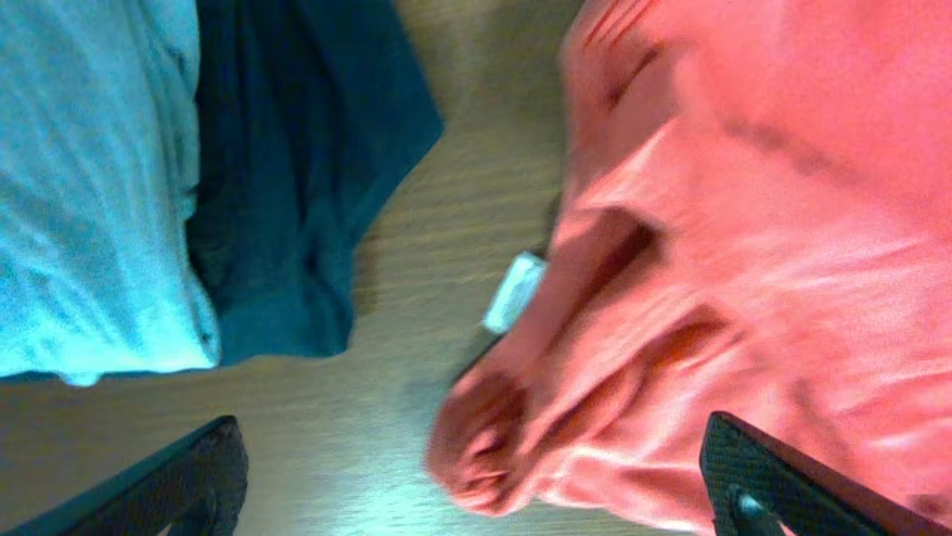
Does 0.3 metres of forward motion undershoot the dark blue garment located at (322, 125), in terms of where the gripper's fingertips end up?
no
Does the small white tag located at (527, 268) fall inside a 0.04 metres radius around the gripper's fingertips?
no
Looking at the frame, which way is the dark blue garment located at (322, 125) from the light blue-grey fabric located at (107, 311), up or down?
up
